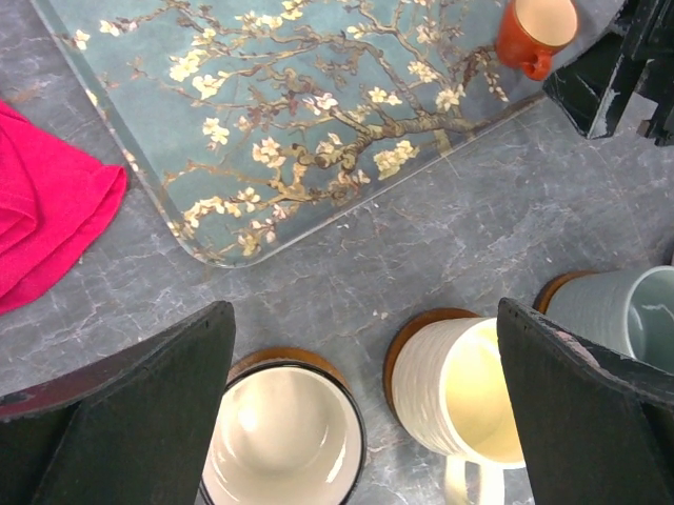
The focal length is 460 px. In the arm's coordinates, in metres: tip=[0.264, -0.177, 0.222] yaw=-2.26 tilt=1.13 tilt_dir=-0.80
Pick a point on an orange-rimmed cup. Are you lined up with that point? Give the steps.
Orange-rimmed cup: pixel (524, 55)
Where the gripper would land if lowered vertically: (307, 340)
Gap right in the image ≈ 0.180 m
Gap up in the image ≈ 0.244 m
Image right, in the arm's axes = (cos(yaw), sin(yaw)) = (cos(-2.26), sin(-2.26)) = (-0.636, -0.772)
Image up, in the arm's axes = (-sin(yaw), cos(yaw)) = (0.772, -0.636)
Move = gap right × image right + gap up × image up = 0.180 × (-0.636, -0.772) + 0.244 × (0.772, -0.636) = (0.074, -0.294) m
New position = tip + move = (0.264, -0.177) + (0.074, -0.294) = (0.338, -0.471) m
Distance to move = √(0.074² + (-0.294)²) = 0.303 m
Lined up (within 0.02 m)? 0.303 ≥ 0.02, so no
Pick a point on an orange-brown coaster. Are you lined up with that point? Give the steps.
Orange-brown coaster: pixel (407, 334)
Where the gripper would land if lowered vertically: (307, 340)
Gap right in the image ≈ 0.076 m
Gap up in the image ≈ 0.005 m
Image right, in the arm's axes = (cos(yaw), sin(yaw)) = (cos(-2.26), sin(-2.26)) = (-0.636, -0.772)
Image up, in the arm's axes = (-sin(yaw), cos(yaw)) = (0.772, -0.636)
Move = gap right × image right + gap up × image up = 0.076 × (-0.636, -0.772) + 0.005 × (0.772, -0.636) = (-0.044, -0.062) m
New position = tip + move = (0.264, -0.177) + (-0.044, -0.062) = (0.220, -0.239) m
Distance to move = √((-0.044)² + (-0.062)²) = 0.076 m
Lined up (within 0.02 m)? 0.076 ≥ 0.02, so no
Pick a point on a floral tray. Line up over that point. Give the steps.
Floral tray: pixel (279, 104)
Where the gripper would land if lowered vertically: (307, 340)
Gap right in the image ≈ -0.029 m
Gap up in the image ≈ 0.190 m
Image right, in the arm's axes = (cos(yaw), sin(yaw)) = (cos(-2.26), sin(-2.26)) = (-0.636, -0.772)
Image up, in the arm's axes = (-sin(yaw), cos(yaw)) = (0.772, -0.636)
Move = gap right × image right + gap up × image up = -0.029 × (-0.636, -0.772) + 0.190 × (0.772, -0.636) = (0.165, -0.098) m
New position = tip + move = (0.264, -0.177) + (0.165, -0.098) = (0.429, -0.275) m
Distance to move = √(0.165² + (-0.098)²) = 0.192 m
Lined up already (within 0.02 m)? 0.192 ≥ 0.02, so no
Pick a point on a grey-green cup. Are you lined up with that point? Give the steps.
Grey-green cup: pixel (646, 310)
Where the gripper would land if lowered vertically: (307, 340)
Gap right in the image ≈ 0.271 m
Gap up in the image ≈ 0.021 m
Image right, in the arm's axes = (cos(yaw), sin(yaw)) = (cos(-2.26), sin(-2.26)) = (-0.636, -0.772)
Image up, in the arm's axes = (-sin(yaw), cos(yaw)) = (0.772, -0.636)
Move = gap right × image right + gap up × image up = 0.271 × (-0.636, -0.772) + 0.021 × (0.772, -0.636) = (-0.156, -0.223) m
New position = tip + move = (0.264, -0.177) + (-0.156, -0.223) = (0.108, -0.400) m
Distance to move = √((-0.156)² + (-0.223)²) = 0.272 m
Lined up (within 0.02 m)? 0.272 ≥ 0.02, so no
